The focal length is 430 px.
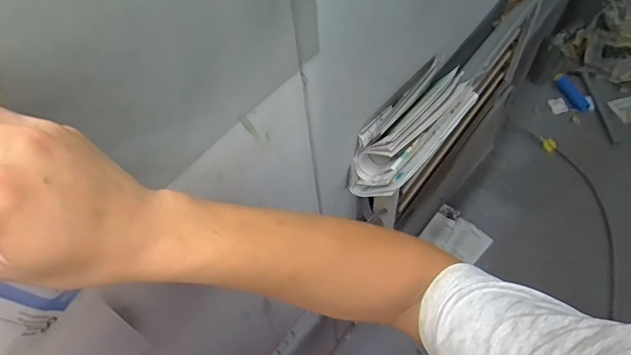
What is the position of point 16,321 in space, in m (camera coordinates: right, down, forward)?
(-0.225, 0.108, 0.319)

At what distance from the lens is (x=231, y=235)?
274mm

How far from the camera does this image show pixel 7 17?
245 millimetres

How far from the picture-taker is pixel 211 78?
1.324 ft

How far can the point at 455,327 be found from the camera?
12.20 inches

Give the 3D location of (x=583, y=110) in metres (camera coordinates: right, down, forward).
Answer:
(1.468, -0.370, 2.389)

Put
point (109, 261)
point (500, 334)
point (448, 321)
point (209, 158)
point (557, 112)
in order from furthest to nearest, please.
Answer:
point (557, 112) > point (209, 158) > point (448, 321) > point (500, 334) > point (109, 261)

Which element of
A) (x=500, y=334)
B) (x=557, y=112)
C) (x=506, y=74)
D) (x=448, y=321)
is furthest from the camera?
(x=557, y=112)

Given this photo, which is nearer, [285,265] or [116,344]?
[285,265]

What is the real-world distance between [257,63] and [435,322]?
0.972 feet

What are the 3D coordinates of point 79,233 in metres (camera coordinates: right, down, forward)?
(-0.118, 0.028, 0.213)

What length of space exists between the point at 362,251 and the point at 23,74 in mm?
256

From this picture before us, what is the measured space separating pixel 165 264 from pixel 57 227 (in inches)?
2.48

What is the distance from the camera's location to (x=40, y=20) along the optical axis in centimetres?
26.0

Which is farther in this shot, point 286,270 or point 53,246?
point 286,270

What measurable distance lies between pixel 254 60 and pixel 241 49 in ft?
0.078

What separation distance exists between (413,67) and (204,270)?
729 mm

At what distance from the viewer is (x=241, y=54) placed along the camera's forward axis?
1.377 ft

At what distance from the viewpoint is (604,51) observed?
2.406 m

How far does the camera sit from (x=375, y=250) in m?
0.337

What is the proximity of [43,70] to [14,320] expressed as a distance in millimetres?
188

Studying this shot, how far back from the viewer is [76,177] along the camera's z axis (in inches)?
8.59

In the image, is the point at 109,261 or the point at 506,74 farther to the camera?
the point at 506,74
